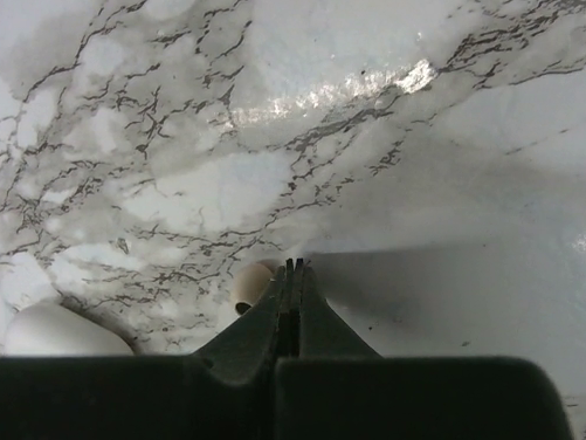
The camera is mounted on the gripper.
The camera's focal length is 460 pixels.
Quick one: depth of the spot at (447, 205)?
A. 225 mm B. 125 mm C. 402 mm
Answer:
B
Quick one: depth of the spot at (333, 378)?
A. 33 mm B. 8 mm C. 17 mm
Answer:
A
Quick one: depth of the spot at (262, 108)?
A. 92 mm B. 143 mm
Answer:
B
